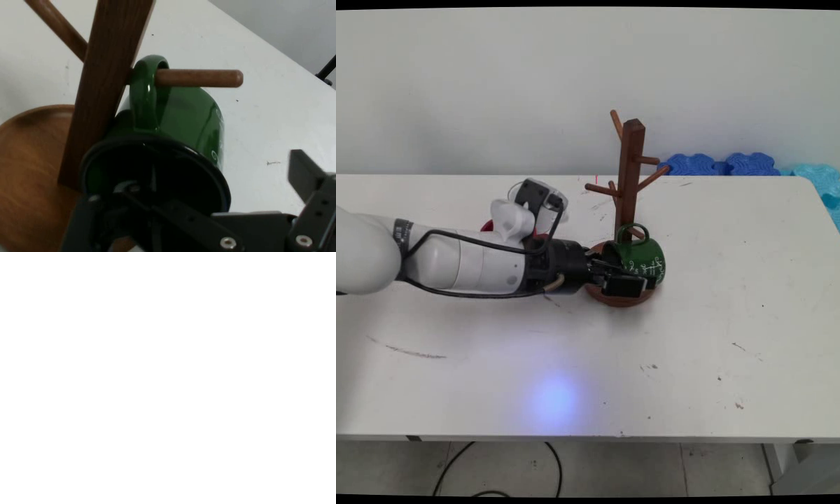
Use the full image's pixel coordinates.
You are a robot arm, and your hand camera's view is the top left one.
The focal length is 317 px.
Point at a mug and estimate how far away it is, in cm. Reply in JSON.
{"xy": [184, 118], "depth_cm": 18.2}
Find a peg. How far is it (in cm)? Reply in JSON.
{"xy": [199, 78], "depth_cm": 16.1}
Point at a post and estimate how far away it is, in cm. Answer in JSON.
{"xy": [107, 89], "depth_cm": 17.0}
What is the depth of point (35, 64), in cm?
33.7
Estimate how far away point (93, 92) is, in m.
0.17
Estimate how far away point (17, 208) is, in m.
0.23
